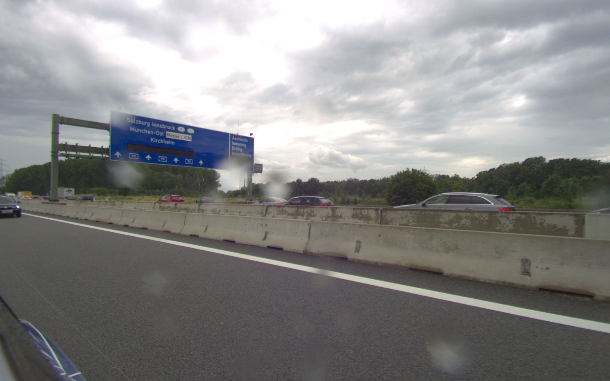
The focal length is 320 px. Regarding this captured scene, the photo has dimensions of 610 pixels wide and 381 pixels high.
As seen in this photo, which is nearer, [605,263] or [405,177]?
[605,263]

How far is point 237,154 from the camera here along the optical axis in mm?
50289

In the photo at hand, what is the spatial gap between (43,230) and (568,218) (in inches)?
744

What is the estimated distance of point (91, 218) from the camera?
1856 cm

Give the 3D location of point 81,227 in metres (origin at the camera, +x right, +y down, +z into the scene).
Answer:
(-10.52, 1.78, 15.24)

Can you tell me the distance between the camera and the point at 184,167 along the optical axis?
4339 cm

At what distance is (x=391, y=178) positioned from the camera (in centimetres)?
5825

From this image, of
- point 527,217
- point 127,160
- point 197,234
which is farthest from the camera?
point 127,160

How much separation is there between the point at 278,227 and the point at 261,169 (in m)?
46.0

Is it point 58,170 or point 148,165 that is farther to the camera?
point 148,165

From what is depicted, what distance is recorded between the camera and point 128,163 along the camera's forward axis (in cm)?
3813

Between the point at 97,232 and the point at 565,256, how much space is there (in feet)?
48.0

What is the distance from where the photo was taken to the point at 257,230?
29.5ft

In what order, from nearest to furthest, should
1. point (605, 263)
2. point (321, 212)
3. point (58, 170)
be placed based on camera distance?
point (605, 263)
point (321, 212)
point (58, 170)

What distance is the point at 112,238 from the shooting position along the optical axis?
35.7ft

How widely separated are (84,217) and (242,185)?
3620 cm

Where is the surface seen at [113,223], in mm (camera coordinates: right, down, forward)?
(-9296, 1682, 15794)

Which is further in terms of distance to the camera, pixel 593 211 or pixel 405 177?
pixel 405 177

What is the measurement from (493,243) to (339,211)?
24.2 feet

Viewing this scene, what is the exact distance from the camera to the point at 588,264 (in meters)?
4.47

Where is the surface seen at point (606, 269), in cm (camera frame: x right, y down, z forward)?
(417, 106, 432)

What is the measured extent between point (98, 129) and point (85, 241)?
32.7m

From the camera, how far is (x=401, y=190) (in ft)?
183
